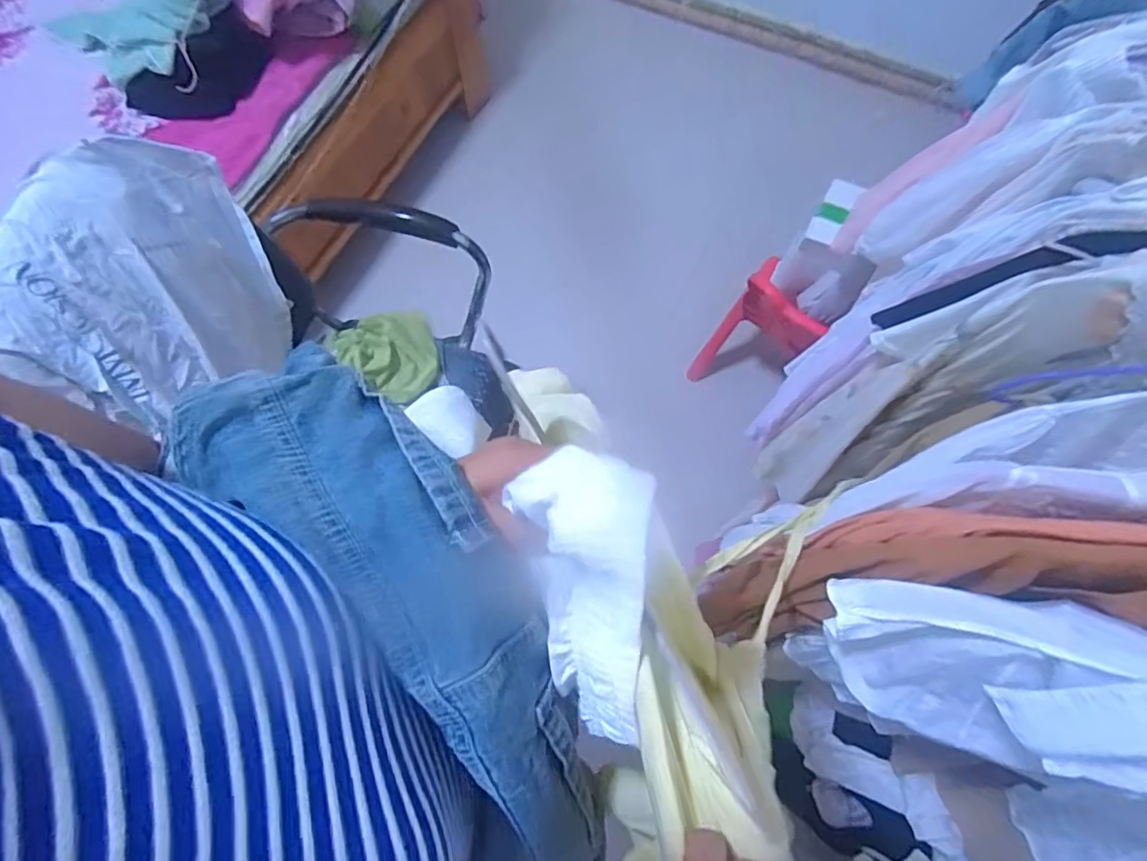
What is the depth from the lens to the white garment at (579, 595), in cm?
29.0
